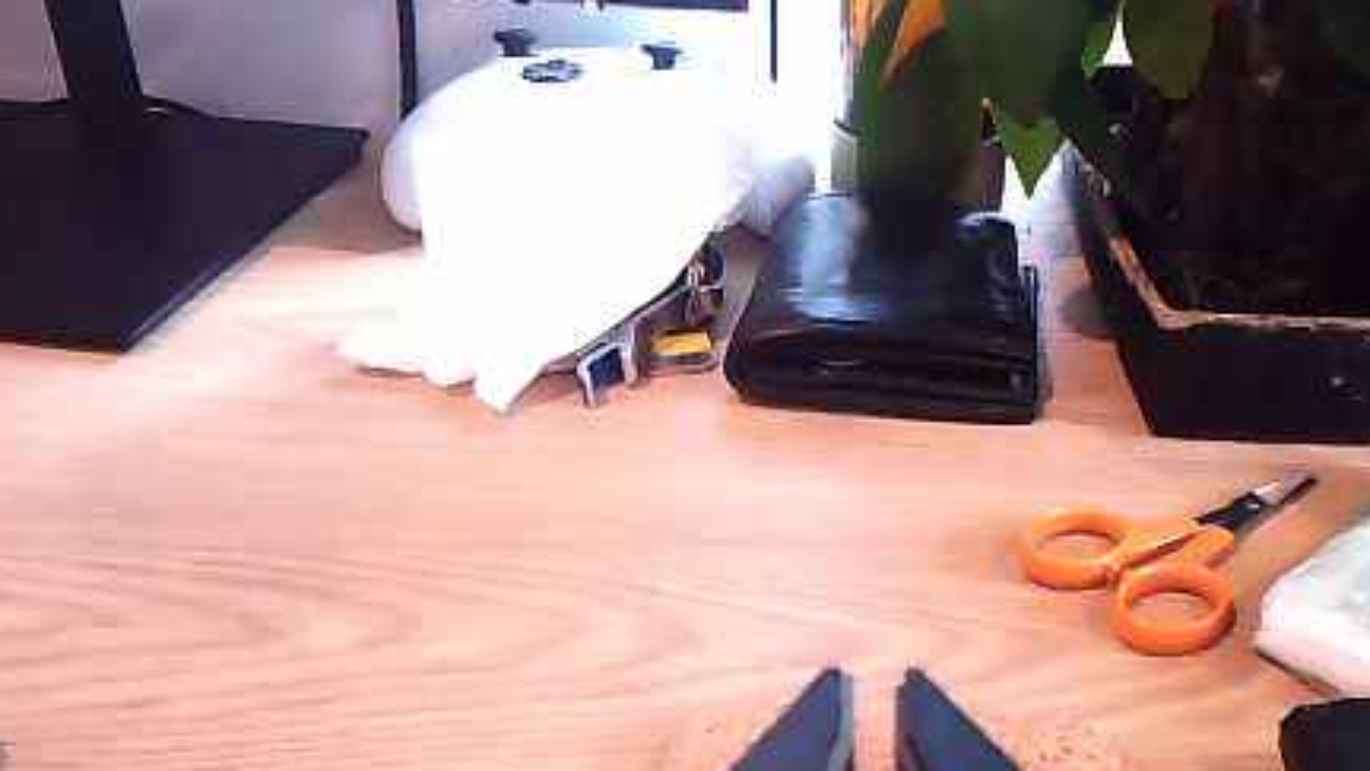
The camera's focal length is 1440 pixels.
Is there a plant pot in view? yes
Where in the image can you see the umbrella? not in the image
